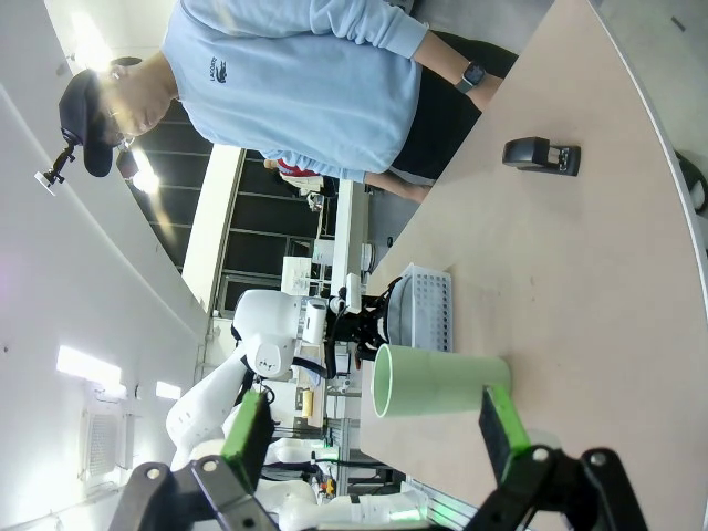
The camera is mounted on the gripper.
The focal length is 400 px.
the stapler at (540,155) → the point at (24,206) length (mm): 2360
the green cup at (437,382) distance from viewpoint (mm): 431
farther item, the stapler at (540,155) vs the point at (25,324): point at (25,324)
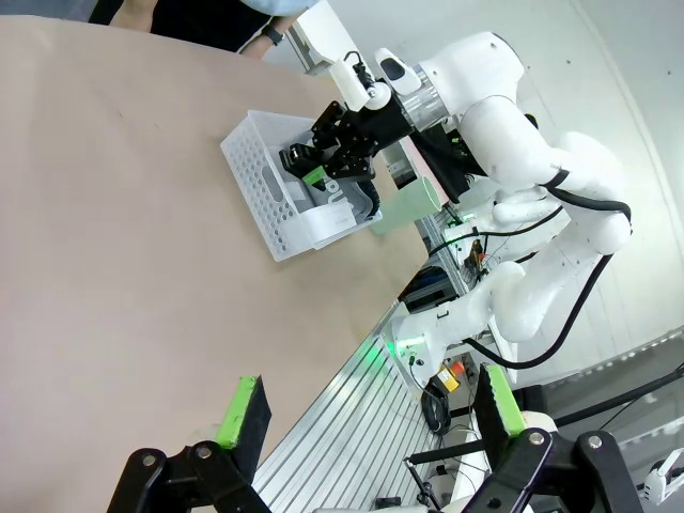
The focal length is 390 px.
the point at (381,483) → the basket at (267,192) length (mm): 661
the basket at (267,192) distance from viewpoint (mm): 510
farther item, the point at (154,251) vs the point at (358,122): point at (358,122)
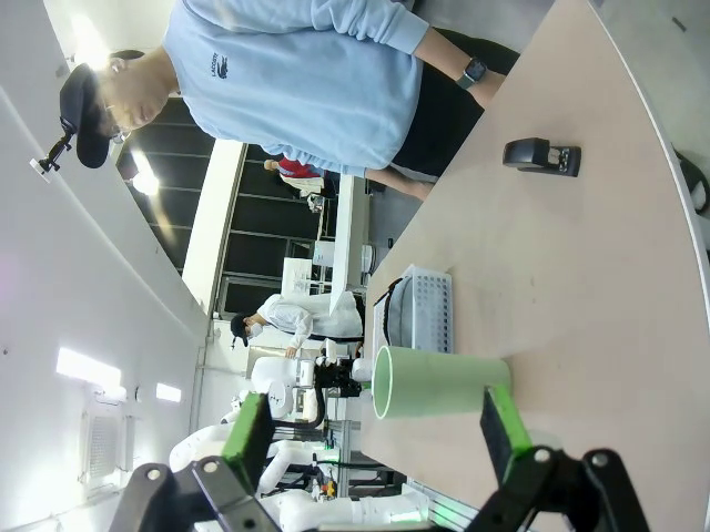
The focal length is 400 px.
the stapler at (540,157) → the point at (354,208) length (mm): 1934
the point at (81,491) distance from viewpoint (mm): 2039
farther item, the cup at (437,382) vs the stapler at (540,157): cup
